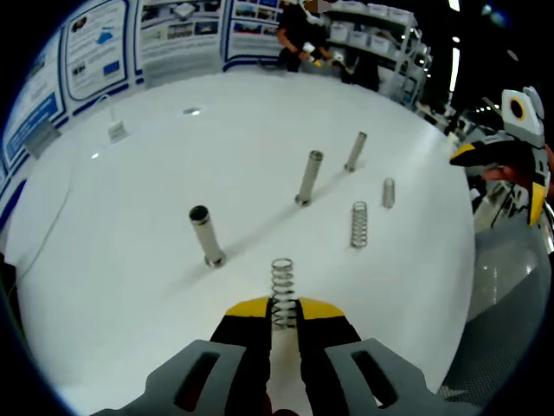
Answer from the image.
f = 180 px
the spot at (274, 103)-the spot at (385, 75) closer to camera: spot at (274, 103)
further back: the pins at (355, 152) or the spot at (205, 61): spot at (205, 61)
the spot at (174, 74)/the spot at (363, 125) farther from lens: spot at (174, 74)
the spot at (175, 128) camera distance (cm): 26.7
